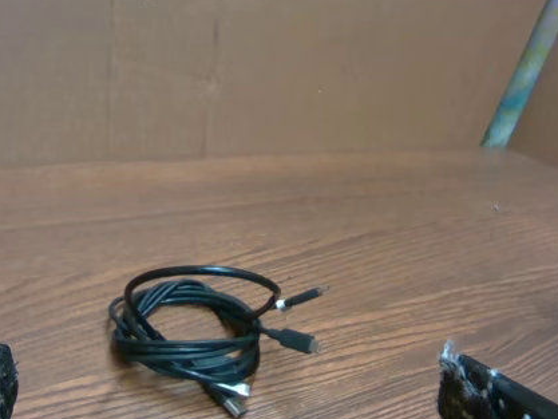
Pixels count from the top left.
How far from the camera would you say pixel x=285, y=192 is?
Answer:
24.0 inches
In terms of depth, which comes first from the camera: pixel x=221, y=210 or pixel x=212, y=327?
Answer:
pixel x=212, y=327
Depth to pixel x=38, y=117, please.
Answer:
20.6 inches
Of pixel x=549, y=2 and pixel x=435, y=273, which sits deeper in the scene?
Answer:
pixel x=549, y=2
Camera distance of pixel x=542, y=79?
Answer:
40.0 inches
